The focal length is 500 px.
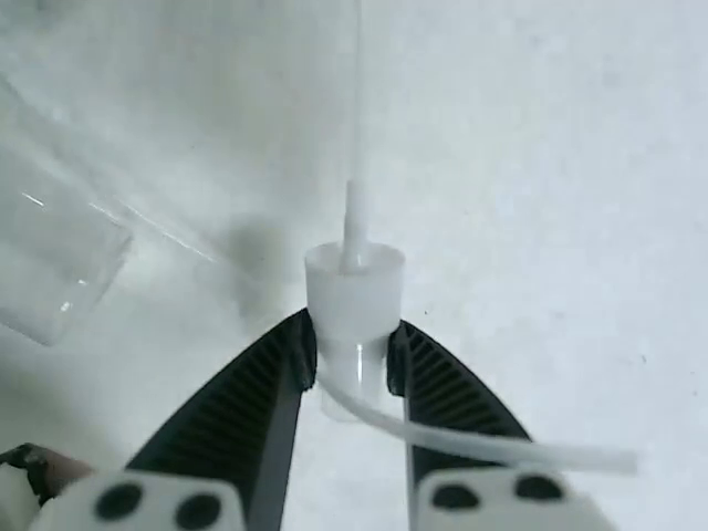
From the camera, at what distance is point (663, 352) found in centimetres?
19.7

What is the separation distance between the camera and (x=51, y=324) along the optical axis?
0.601 ft

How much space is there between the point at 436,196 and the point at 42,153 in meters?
0.129

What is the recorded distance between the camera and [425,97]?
159 mm

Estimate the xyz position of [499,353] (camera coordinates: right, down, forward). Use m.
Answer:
(0.053, 0.034, 0.194)

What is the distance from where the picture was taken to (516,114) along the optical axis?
16.2cm

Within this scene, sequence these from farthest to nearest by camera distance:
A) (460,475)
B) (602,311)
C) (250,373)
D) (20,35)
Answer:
1. (602,311)
2. (20,35)
3. (250,373)
4. (460,475)

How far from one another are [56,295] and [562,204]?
0.182 m

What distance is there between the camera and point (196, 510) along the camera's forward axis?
0.073 metres

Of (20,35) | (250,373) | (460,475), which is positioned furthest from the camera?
(20,35)

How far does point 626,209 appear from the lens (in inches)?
6.87

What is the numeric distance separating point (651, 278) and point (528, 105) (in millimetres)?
81

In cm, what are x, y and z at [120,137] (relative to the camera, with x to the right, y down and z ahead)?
(-7.8, -4.1, 16.0)

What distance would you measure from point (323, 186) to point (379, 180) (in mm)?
19

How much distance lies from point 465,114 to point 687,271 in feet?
0.337

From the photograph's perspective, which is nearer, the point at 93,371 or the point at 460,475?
the point at 460,475

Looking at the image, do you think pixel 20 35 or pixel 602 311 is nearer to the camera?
pixel 20 35

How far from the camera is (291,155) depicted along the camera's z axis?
0.164 m

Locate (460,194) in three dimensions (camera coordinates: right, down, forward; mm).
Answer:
(33, -25, 170)

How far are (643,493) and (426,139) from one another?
18.9 centimetres

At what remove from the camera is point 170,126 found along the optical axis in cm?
15.9

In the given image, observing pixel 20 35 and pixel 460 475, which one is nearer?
pixel 460 475

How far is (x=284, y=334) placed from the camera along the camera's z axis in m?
0.123
